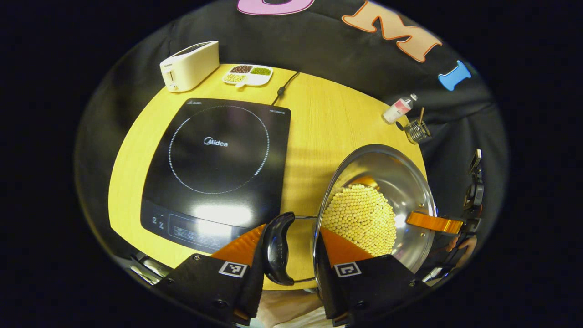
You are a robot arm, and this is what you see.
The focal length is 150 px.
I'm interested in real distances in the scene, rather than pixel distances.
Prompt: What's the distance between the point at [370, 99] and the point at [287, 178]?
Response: 20.9 in

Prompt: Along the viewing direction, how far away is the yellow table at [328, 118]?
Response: 15.0 in

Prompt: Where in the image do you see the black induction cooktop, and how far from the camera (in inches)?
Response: [218, 155], 8.8 in

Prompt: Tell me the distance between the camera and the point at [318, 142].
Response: 13.5 in

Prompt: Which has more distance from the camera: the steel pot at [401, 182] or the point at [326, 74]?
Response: the point at [326, 74]

